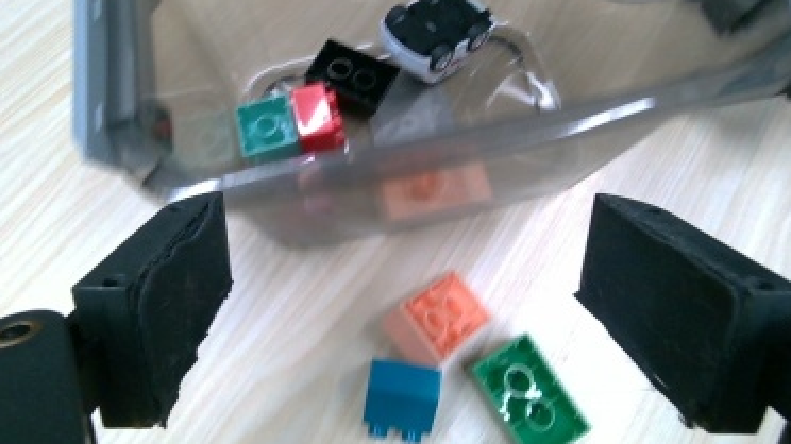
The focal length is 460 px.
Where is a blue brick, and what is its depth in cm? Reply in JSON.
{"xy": [405, 385], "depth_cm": 20.4}
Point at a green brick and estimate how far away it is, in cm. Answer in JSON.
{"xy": [545, 423], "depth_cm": 20.6}
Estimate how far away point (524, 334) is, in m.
0.218
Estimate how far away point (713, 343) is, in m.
0.065
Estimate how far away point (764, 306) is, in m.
0.061
